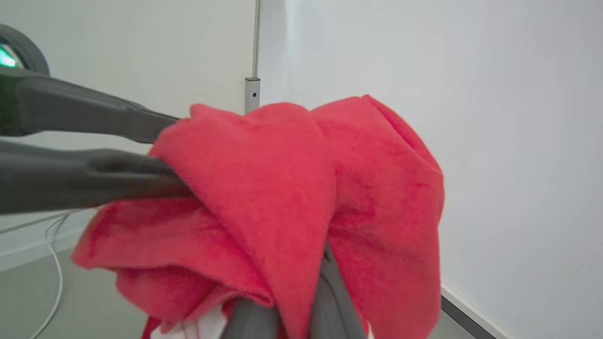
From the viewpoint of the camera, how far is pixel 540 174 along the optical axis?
462mm

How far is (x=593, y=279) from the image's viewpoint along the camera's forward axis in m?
0.417

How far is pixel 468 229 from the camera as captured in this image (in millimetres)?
577

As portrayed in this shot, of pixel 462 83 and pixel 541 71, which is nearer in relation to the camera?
pixel 541 71

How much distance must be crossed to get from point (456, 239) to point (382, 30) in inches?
20.15

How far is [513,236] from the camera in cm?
51.0

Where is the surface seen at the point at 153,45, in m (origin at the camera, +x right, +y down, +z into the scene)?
(-0.341, -0.284, 0.639)

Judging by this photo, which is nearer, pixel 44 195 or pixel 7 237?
pixel 44 195

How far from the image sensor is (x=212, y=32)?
0.706 metres

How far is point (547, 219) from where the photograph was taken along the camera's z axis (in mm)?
462

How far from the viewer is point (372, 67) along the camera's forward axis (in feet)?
2.269

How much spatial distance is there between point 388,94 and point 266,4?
0.500 meters

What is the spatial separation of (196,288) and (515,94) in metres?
0.593

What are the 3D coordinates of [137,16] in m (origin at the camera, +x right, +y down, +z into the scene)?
(-0.354, -0.330, 0.602)

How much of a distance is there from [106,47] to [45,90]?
24.88 inches

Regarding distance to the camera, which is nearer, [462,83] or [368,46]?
[462,83]

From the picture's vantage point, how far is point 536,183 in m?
0.468

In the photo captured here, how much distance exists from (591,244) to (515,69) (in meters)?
0.324

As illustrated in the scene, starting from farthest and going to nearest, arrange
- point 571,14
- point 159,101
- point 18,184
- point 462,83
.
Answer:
1. point 159,101
2. point 462,83
3. point 571,14
4. point 18,184

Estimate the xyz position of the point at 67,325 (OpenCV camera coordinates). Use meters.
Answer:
(-0.489, 0.322, 0.499)

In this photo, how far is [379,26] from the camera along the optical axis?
654 mm

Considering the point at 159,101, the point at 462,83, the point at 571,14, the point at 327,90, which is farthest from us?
the point at 327,90

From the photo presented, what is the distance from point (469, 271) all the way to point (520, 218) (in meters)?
0.171
